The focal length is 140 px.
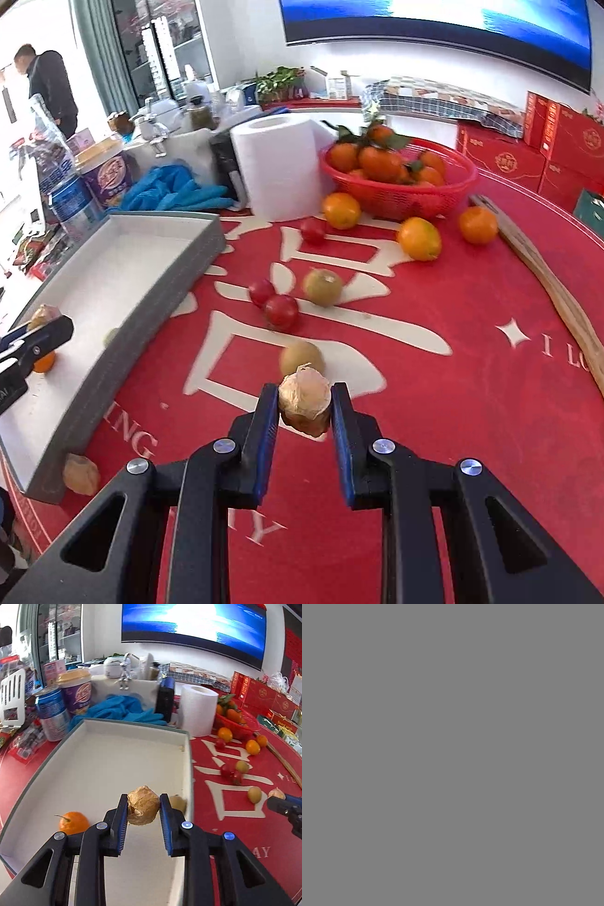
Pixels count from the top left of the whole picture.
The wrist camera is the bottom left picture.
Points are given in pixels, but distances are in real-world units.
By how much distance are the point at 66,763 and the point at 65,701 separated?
5.20 inches

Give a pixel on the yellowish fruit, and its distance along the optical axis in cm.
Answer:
(178, 803), 15.3 cm

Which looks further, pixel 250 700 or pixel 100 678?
pixel 250 700

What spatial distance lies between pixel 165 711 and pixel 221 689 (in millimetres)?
1466

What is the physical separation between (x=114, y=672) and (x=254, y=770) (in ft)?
1.185

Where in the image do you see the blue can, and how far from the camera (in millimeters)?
[52,713], 215 millimeters

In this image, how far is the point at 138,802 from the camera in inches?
3.90

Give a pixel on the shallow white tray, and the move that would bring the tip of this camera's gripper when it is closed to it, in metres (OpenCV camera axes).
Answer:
(124,752), offset (-0.039, -0.045, 0.113)

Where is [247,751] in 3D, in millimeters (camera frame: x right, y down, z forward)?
(225, -10, 275)

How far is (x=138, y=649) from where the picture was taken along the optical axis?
149.5cm

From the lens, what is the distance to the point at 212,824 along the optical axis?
0.157 m

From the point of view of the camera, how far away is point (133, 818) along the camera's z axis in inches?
3.87

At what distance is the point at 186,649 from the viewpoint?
1.410m

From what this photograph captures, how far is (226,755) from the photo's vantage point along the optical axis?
265 mm

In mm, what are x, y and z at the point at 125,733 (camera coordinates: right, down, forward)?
(-49, -42, 271)

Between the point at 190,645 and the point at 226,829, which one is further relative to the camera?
the point at 190,645

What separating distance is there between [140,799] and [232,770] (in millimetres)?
183

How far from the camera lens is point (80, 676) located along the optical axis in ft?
0.759

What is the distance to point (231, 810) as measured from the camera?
173 mm

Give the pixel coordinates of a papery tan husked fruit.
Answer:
[143,805]

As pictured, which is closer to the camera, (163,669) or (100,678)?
(100,678)
